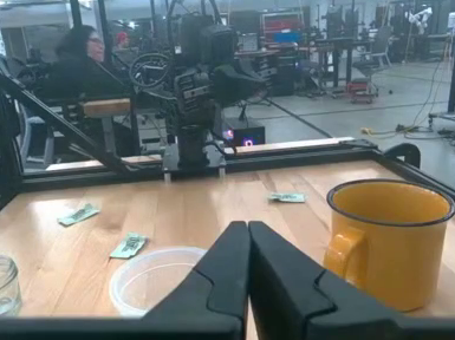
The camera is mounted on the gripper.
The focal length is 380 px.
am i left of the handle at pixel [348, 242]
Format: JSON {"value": true}
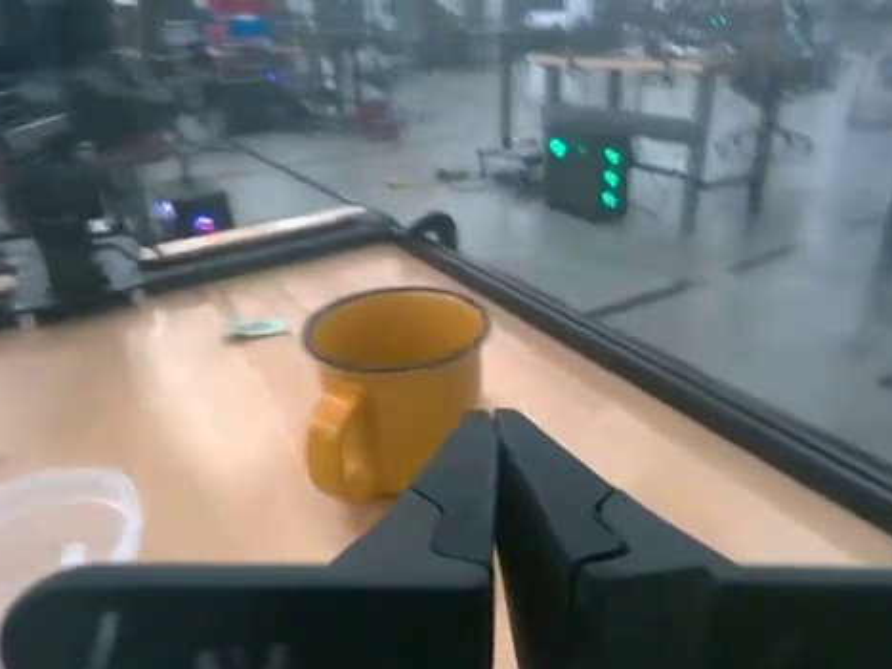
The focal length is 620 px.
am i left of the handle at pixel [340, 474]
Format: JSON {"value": false}
